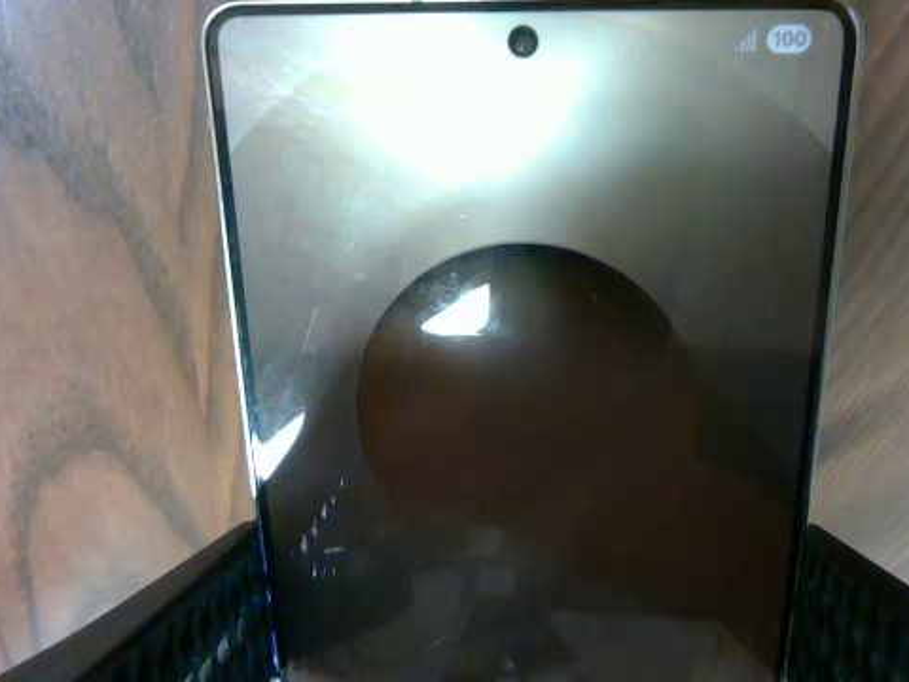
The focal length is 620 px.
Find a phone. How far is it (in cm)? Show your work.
Position in the image: (533, 179)
Opposite edges: (237, 341), (824, 341)
Size in pixels = 824 - 237 = 587 px
Physical size ≈ 8.0 cm
Distance = focal length × physical size / size in pixels = 620 × 8.0 / 587 = 8.4 cm
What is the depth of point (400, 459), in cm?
8.8
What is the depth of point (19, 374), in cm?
19.2
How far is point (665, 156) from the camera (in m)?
0.08
